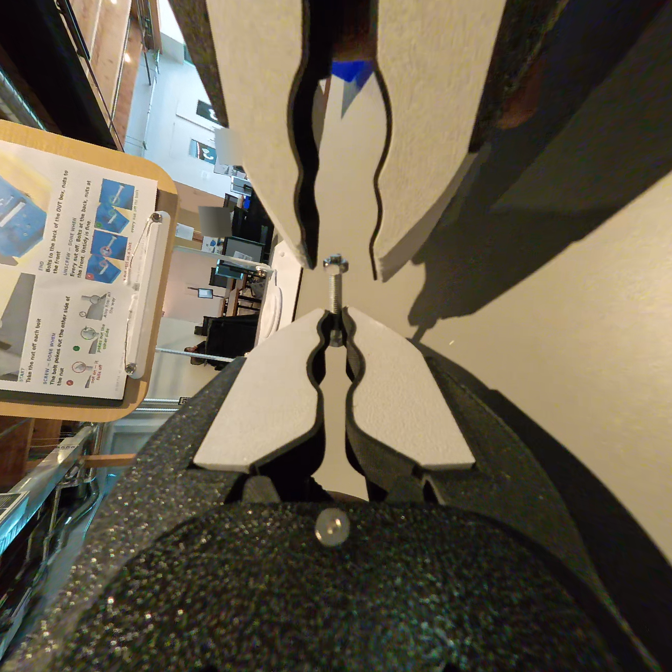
Say how far point (11, 334) is from point (311, 161).
[A] 8.5 inches
[B] 35.3 inches
[C] 17.3 inches
[C]
Say how far point (411, 311) is from point (32, 304).
[A] 34.4 inches
[B] 17.2 inches
[B]
Say how far point (320, 258) is from point (174, 662).
[A] 10.8 inches
[B] 3.8 inches
[C] 6.4 inches
[A]
Please tell me the depth of point (174, 662) as seen from the camera.
[A] 0.7 inches
[B] 2.1 inches
[C] 1.4 inches
[D] 1.0 inches
[C]
